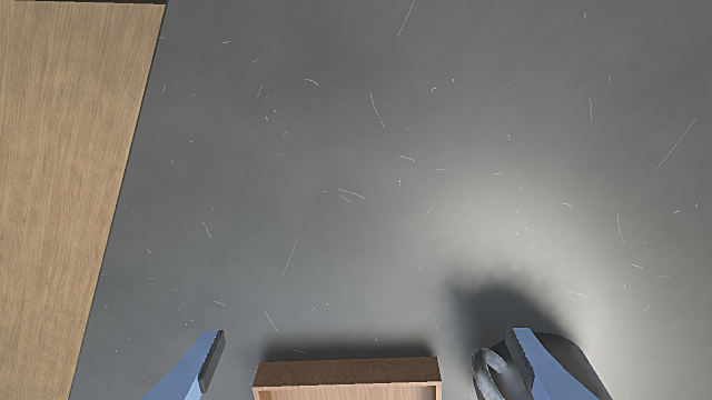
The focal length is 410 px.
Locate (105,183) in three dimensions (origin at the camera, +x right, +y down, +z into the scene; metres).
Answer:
(-0.790, -0.051, 1.296)

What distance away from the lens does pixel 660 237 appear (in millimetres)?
275

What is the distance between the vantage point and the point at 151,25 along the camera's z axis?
3.596 ft

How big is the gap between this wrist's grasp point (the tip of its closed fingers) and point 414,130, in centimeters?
14.5

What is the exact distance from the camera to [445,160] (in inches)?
10.13

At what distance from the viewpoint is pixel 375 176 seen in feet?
0.864

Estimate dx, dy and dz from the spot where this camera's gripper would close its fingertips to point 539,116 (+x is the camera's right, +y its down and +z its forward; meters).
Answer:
(0.106, -0.095, 0.105)

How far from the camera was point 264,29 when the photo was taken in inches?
9.01

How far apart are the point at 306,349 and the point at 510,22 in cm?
26.8

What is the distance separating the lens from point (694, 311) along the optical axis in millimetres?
300

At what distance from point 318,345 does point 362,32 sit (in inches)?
9.09

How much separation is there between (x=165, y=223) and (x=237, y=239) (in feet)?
0.164

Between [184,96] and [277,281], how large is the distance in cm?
14.1

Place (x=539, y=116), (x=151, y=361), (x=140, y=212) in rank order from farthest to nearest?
(x=151, y=361) > (x=140, y=212) > (x=539, y=116)

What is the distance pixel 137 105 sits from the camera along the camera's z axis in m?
1.188

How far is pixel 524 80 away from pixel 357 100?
9.6cm

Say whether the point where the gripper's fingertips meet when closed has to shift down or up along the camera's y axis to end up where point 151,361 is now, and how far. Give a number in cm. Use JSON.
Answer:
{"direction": "down", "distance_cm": 8.7}

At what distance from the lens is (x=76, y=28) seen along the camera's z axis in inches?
43.53

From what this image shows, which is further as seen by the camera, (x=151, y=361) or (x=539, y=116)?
(x=151, y=361)

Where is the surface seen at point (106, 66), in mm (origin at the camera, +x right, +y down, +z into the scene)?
(-694, -373, 1145)

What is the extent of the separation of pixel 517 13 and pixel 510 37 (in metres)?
0.012

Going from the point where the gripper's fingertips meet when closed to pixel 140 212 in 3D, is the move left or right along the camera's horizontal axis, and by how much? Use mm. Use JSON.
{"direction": "left", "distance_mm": 149}

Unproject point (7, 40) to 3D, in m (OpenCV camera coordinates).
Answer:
(-0.952, -0.436, 1.124)

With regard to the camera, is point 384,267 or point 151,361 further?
point 151,361

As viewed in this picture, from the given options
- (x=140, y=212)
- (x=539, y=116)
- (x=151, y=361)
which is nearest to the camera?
(x=539, y=116)

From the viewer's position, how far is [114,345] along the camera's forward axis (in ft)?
1.087
